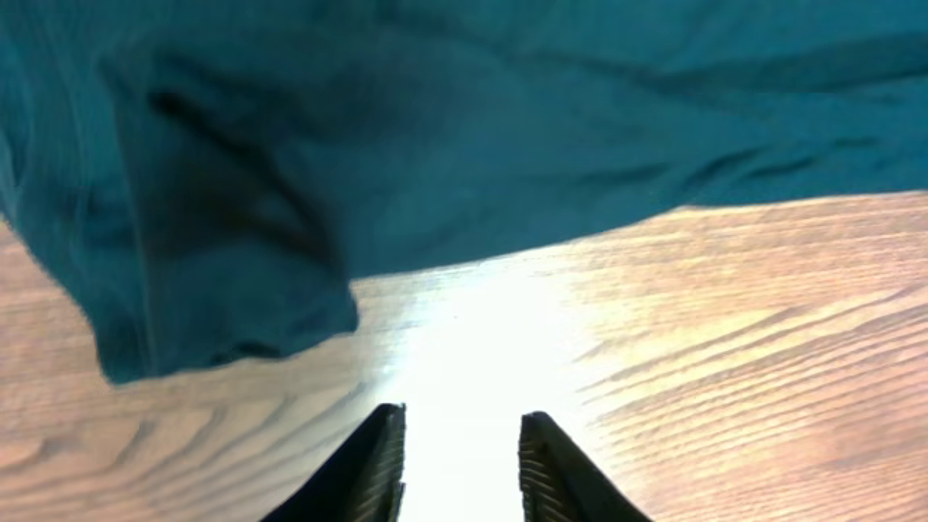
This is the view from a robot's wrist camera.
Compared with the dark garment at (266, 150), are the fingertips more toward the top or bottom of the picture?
bottom

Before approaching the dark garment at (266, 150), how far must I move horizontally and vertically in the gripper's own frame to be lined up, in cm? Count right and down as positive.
[-7.7, -3.1]

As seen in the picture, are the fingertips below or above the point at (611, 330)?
below

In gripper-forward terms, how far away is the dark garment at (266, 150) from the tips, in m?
0.112

